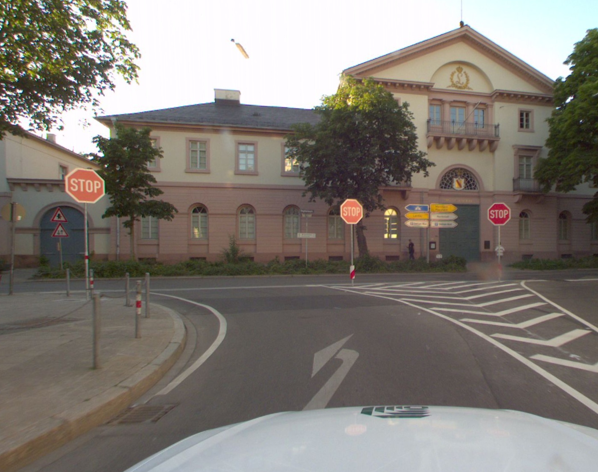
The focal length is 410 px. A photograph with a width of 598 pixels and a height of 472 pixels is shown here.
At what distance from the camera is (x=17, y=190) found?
98.2ft

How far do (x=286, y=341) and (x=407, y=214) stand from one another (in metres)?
18.8

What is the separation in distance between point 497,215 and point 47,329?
14299 mm

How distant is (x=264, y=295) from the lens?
42.6 feet

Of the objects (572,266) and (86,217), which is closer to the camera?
(572,266)

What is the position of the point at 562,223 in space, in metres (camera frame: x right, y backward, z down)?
(21.81, -30.43, -1.15)

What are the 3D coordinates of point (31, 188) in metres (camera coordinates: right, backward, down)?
(-15.94, -29.92, -2.86)

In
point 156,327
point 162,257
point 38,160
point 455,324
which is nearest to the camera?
point 455,324

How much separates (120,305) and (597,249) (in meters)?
34.9

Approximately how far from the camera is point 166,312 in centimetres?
960

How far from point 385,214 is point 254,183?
9304 millimetres

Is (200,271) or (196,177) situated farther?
(196,177)

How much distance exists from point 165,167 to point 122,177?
5.69m

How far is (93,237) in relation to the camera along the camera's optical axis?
29.9m

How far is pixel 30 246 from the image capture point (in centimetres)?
2984

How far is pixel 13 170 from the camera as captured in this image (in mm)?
30210

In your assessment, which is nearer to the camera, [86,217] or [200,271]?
[200,271]

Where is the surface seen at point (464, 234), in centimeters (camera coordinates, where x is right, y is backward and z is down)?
(1287, -3008, -10)

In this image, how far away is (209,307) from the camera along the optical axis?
10755 mm

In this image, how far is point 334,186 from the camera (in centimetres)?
2582

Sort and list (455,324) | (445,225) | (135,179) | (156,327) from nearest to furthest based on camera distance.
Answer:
(455,324) → (156,327) → (135,179) → (445,225)

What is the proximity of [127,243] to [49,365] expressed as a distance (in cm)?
2526

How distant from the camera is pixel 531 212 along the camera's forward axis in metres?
29.7
